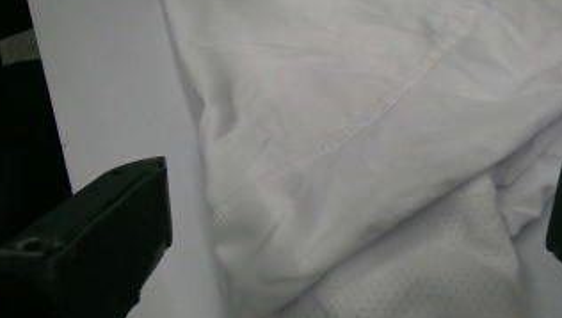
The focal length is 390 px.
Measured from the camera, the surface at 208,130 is seventeen centimetres away.
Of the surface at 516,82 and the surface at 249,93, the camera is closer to the surface at 516,82.
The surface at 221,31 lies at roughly twenty-two centimetres from the camera.
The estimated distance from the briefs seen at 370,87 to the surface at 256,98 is five centimetres.
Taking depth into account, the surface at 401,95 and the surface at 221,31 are eleven centimetres apart.
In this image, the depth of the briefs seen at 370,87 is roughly seventeen centimetres.
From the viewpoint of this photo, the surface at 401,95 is seventeen centimetres away.
